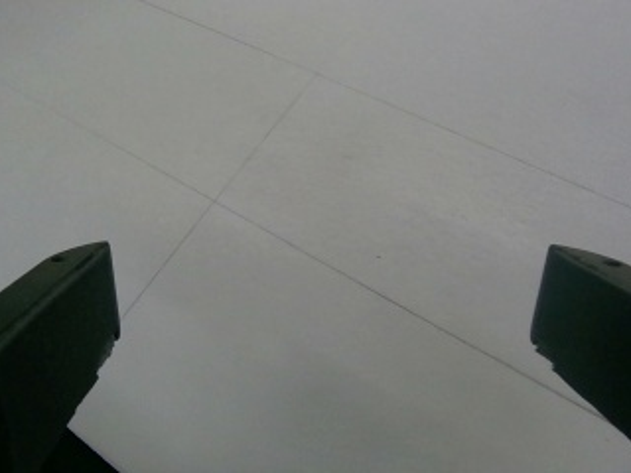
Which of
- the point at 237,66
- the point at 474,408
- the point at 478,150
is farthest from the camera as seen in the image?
the point at 237,66

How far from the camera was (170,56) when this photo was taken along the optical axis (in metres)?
0.24

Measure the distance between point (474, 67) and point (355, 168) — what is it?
9.1cm

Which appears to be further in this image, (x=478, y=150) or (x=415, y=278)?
(x=478, y=150)

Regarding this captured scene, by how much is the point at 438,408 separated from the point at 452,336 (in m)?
0.03

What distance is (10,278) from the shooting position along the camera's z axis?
0.18m

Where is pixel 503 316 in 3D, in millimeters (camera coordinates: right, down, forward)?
(76, 32, 180)

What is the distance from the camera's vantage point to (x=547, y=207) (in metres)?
0.20

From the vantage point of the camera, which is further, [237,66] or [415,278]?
[237,66]

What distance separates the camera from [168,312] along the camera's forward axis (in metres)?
0.18

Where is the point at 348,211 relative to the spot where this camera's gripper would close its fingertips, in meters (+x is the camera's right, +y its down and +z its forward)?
(0.014, -0.018, 0.086)

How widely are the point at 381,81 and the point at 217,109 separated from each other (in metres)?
0.09

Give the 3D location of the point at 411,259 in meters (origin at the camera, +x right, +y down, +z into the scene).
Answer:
(0.041, 0.010, 0.189)

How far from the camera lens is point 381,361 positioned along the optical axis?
0.563 feet

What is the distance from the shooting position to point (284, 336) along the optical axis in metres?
0.17

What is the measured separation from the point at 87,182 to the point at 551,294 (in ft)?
0.66

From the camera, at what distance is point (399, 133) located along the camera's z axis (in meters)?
0.22

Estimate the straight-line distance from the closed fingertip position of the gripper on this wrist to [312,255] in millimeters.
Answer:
77

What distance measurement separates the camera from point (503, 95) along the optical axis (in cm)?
22.7

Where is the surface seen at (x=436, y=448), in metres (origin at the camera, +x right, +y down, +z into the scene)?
(0.044, 0.077, 0.159)

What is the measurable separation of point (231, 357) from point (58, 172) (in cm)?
13.0

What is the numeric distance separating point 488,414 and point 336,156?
0.418 ft

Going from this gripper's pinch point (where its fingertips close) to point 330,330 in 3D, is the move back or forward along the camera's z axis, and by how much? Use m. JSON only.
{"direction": "forward", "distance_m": 0.064}

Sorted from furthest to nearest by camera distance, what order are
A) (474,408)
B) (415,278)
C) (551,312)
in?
(415,278), (474,408), (551,312)

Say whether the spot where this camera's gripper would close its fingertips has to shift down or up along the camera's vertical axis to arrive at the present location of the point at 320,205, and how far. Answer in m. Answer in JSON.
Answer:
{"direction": "up", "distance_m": 0.021}

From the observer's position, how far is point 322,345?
0.569ft
